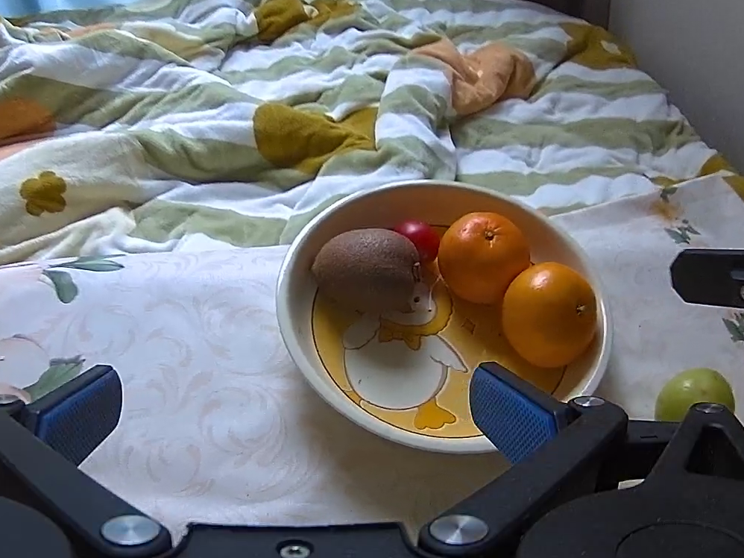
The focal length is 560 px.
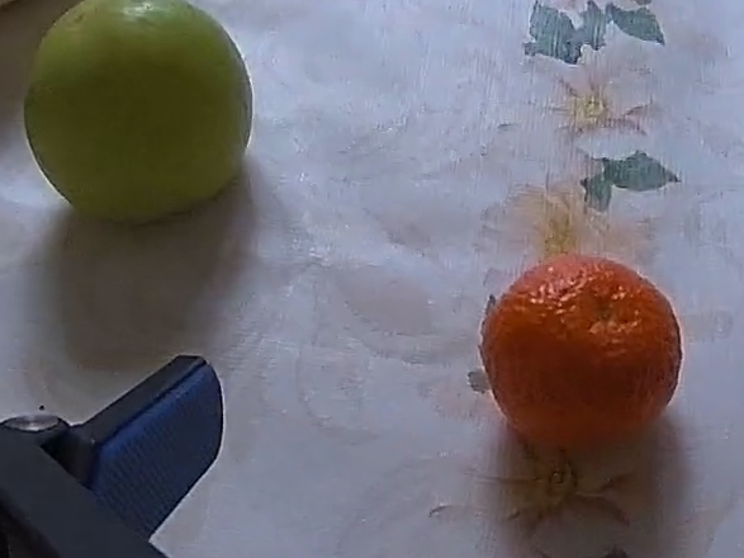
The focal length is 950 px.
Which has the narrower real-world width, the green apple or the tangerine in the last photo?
tangerine
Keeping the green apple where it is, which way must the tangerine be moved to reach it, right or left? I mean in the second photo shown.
left
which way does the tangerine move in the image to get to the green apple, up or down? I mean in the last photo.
up
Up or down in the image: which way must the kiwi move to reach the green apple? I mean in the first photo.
down
